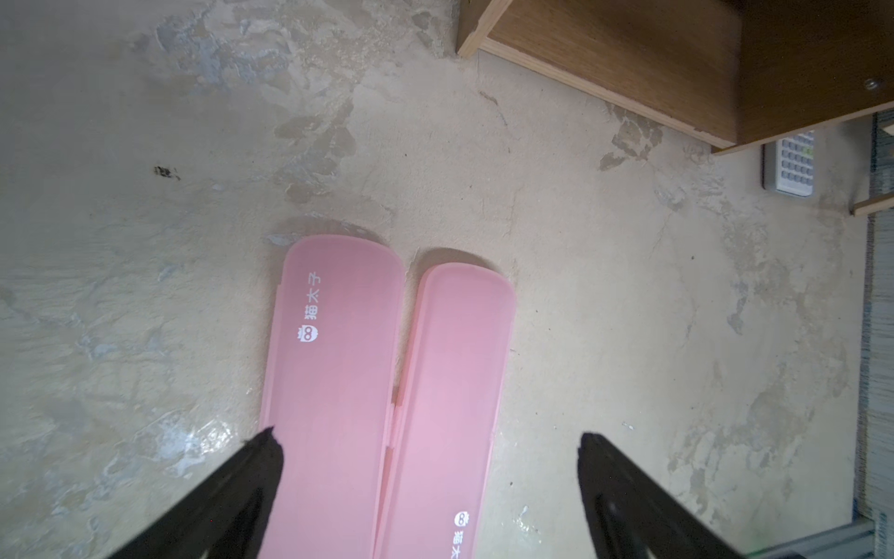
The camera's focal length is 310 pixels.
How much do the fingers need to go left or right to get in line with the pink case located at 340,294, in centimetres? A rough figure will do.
left by 6cm
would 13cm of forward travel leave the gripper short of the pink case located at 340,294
no
